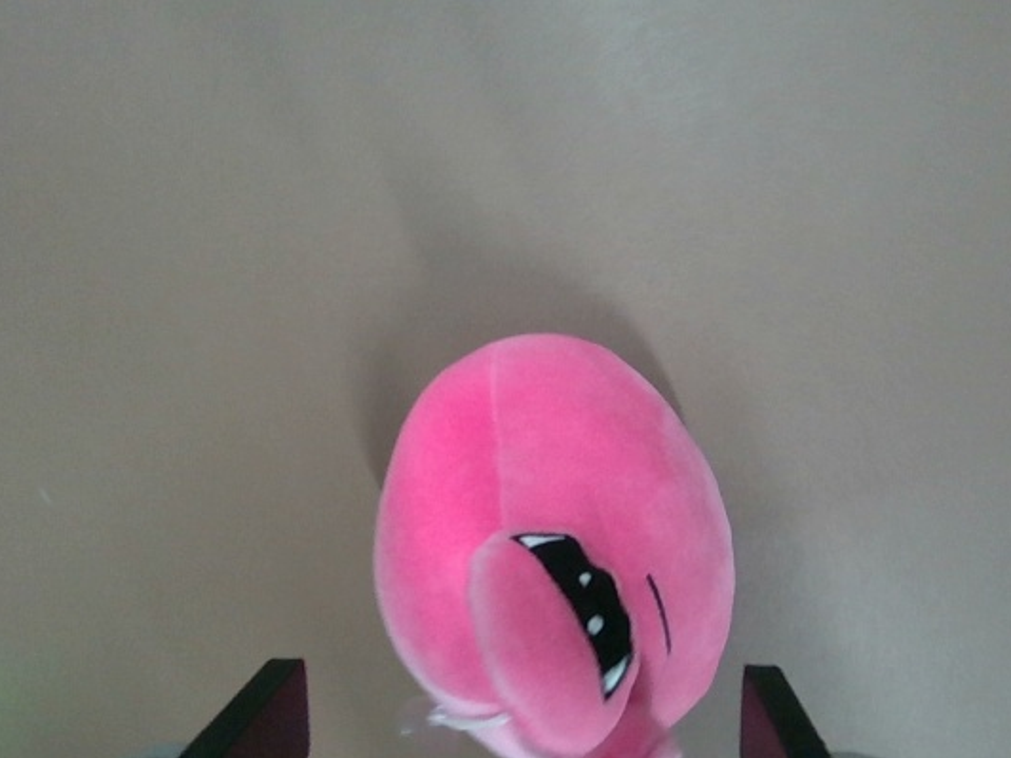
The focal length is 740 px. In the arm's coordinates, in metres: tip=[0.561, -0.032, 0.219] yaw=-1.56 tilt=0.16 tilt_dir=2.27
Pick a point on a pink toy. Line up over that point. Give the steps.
Pink toy: pixel (555, 570)
Where the gripper would land: (543, 658)
Error right in the image ≈ 0.001 m
Error up in the image ≈ 0.017 m
Image right, in the arm's axes = (cos(yaw), sin(yaw)) = (cos(-1.56), sin(-1.56)) = (0.011, -1.000)
Image up, in the arm's axes = (-sin(yaw), cos(yaw)) = (1.000, 0.011)
Move = error right × image right + error up × image up = 0.001 × (0.011, -1.000) + 0.017 × (1.000, 0.011) = (0.017, -0.001) m
New position = tip + move = (0.561, -0.032) + (0.017, -0.001) = (0.578, -0.033) m
Length of the move = √(0.017² + (-0.001)²) = 0.017 m
Lined up before moving (within 0.02 m)? 0.017 < 0.02, so yes
